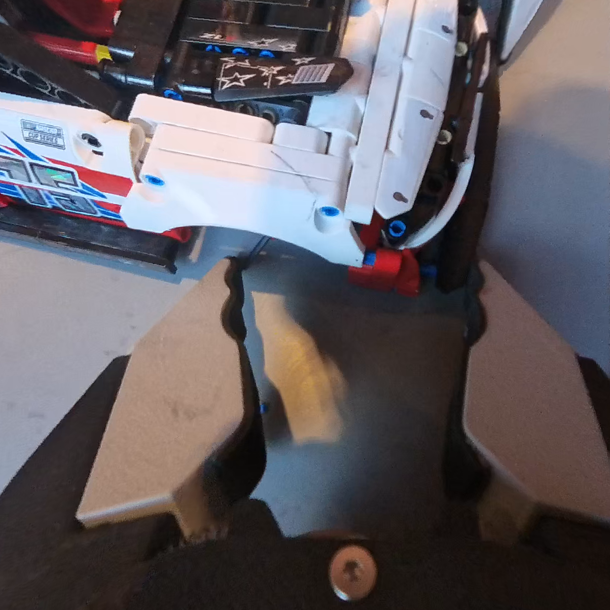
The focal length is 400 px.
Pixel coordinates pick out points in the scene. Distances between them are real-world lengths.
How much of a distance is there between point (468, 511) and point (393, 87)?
110 millimetres

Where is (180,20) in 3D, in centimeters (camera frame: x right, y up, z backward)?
(-3.6, 8.5, -12.3)

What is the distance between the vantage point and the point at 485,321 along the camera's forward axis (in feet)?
0.31

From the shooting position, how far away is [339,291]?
151 millimetres

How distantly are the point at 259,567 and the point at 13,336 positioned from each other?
0.15 metres

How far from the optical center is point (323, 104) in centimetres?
11.3

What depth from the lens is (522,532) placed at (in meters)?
0.06

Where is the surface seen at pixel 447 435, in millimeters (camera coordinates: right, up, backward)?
(48, -43, -126)

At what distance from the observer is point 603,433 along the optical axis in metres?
0.07

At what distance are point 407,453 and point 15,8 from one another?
18.3cm

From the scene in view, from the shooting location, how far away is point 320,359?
5.78 inches

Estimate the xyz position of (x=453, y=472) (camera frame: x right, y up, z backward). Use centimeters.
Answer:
(2.9, -3.3, -7.5)

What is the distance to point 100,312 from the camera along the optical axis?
0.16m

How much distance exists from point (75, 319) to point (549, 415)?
0.519 ft

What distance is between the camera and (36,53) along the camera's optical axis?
111 millimetres

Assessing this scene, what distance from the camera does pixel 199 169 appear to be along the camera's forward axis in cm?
11.2
